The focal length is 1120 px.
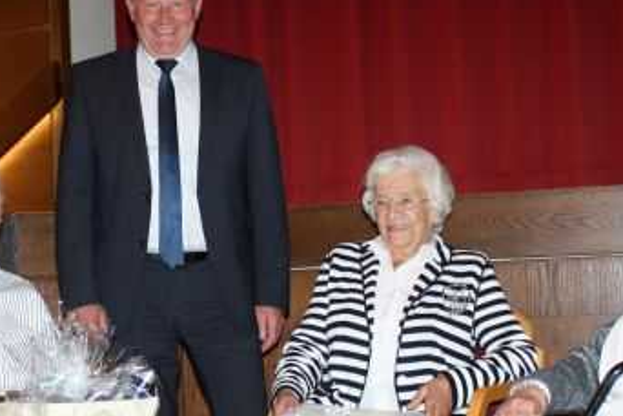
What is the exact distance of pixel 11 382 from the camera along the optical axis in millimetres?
2312

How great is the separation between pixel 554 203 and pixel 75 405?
176cm

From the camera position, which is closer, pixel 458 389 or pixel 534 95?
pixel 458 389

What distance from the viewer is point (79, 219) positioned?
290cm

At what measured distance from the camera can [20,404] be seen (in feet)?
6.73

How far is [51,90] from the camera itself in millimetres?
4701

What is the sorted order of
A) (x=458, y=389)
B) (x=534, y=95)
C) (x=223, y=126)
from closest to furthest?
(x=458, y=389) → (x=223, y=126) → (x=534, y=95)

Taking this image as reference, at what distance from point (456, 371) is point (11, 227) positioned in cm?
154

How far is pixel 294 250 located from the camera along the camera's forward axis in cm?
354

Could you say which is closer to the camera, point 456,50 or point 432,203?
point 432,203

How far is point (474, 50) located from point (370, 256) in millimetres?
2772

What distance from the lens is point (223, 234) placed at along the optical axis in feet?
9.67

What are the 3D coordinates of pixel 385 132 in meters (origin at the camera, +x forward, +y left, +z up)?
(5.59, -0.35, 0.36)

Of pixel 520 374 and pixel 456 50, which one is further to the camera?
pixel 456 50

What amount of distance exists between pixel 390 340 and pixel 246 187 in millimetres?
603

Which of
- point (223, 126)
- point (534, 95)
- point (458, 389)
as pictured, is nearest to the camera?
point (458, 389)

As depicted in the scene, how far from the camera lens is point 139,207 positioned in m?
2.92

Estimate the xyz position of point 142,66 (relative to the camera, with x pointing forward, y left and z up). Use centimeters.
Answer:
(305, 46, 38)

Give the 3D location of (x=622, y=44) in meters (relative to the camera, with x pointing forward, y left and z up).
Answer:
(5.29, -1.35, 0.71)

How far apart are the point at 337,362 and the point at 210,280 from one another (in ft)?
1.29

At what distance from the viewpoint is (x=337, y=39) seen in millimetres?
5662

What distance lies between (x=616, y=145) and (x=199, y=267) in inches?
115

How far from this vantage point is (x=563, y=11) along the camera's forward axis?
5.35 m
